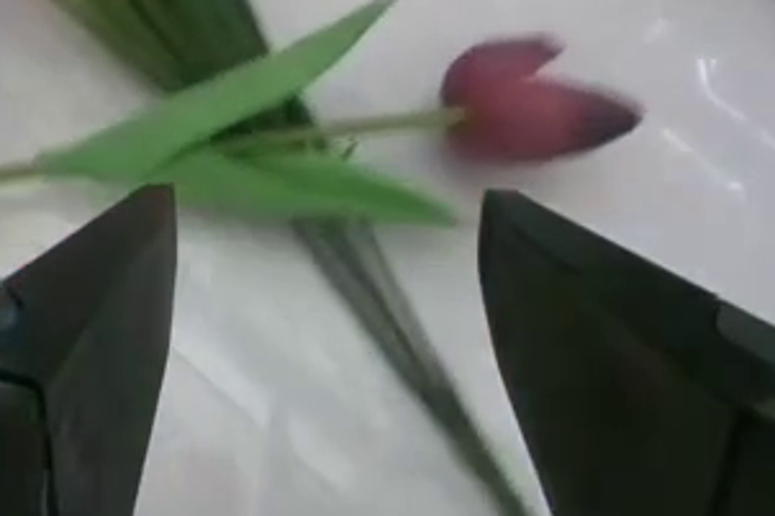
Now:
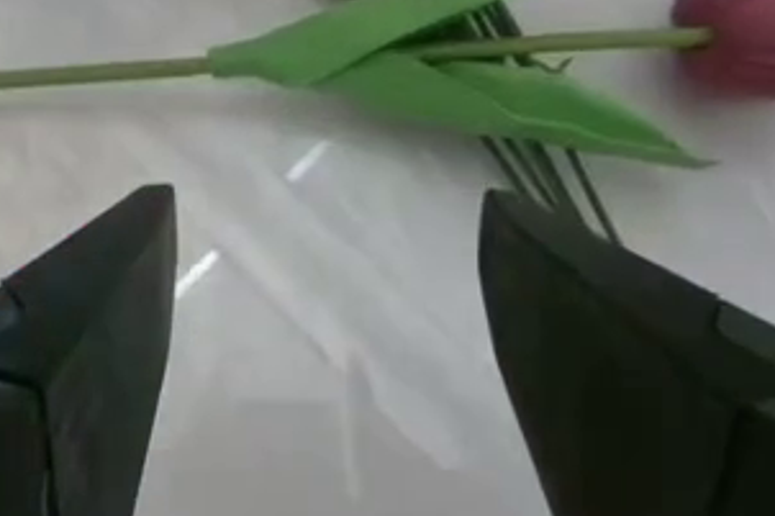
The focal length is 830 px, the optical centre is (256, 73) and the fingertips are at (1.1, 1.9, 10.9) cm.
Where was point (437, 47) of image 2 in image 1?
[242, 140]
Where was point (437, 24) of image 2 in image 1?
[239, 122]
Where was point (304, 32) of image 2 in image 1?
[122, 134]
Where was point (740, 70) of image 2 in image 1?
[495, 141]
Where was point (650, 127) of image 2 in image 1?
[424, 198]
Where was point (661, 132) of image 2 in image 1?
[433, 201]
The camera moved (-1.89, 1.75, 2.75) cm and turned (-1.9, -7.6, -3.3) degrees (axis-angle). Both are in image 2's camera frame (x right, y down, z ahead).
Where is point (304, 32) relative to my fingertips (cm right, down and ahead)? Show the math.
In image 1: (122, 134)
Lens distortion: small
With the camera's turn undone = (122, 134) rotated by (1.9, 7.6, 3.3) degrees = (231, 101)
Shift in x = 231 - 304 = -73 px
Pixels from centre = 231 - 256 = -25 px
Depth = (focal length * move right - pixels from centre * move ahead) / shift = (830 * (-1.89) - (-25) * 2.75) / (-73) = (-1568.7 - (-68.75)) / (-73) = -1499.95 / (-73) = 20.5 cm
Right of the camera = (x - centre x) * depth / focal length = (304 - 256) * 20.5 / 830 = 1.2 cm
Down from the camera = (y - centre y) * depth / focal length = (32 - 73) * 20.5 / 830 = -1.0 cm
Offset = (right, down, depth) - fingertips = (1.2, -1.0, 20.5) - (1.1, 1.9, 10.9) = (0.1, -2.9, 9.6) cm
Between the fingers? no
